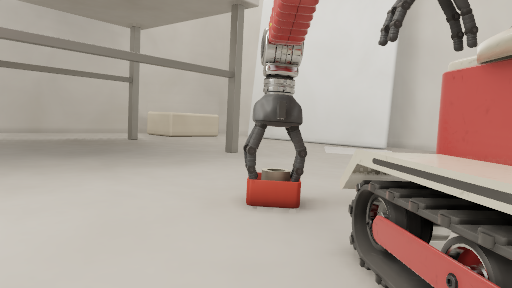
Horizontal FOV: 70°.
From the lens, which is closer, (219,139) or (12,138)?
(12,138)

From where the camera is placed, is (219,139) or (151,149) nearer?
(151,149)

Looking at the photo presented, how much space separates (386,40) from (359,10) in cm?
211.6

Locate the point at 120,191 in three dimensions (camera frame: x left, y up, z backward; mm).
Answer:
(276, -97, -743)

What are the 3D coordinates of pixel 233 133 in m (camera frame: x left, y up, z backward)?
(0.103, 0.048, -1.660)

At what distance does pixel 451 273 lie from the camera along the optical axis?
26.8 cm

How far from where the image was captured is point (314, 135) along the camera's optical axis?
2.721 metres

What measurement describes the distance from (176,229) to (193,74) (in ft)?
9.700

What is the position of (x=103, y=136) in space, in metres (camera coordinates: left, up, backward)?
(0.991, 0.049, -2.368)

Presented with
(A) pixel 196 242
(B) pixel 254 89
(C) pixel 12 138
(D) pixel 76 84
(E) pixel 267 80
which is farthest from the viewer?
(B) pixel 254 89

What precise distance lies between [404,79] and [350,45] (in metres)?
0.466

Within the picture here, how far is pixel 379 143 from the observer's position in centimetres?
241.1

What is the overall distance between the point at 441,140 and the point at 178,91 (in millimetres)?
2974

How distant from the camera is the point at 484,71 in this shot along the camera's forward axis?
1.170ft

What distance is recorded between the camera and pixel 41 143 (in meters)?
1.685

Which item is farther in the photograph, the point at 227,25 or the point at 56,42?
the point at 227,25

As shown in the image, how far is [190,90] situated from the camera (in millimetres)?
3322

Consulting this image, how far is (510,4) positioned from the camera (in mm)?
2230

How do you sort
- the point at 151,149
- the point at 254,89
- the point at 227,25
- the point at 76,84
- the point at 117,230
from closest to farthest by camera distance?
1. the point at 117,230
2. the point at 151,149
3. the point at 76,84
4. the point at 254,89
5. the point at 227,25

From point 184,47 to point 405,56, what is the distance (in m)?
1.829

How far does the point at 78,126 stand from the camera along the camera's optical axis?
101.01 inches

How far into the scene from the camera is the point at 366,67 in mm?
2511

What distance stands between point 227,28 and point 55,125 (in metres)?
1.888
